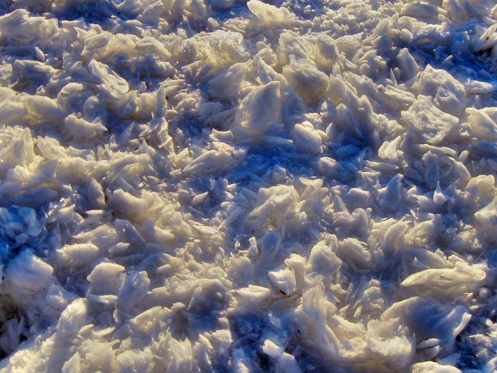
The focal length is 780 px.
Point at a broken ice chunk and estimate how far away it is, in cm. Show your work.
Pixel: (447, 279)
Edges: (401, 282), (485, 276)
Size in the image = sqrt((485 - 401)^2 + (282 - 276)^2) = 84 px
Real size ≈ 11.0 cm
Distance = focal length * real size / size in the image = 780 * 11.0 / 84 = 102.1 cm
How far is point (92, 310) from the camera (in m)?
1.010
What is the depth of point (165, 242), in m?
1.068
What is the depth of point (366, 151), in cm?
115.1
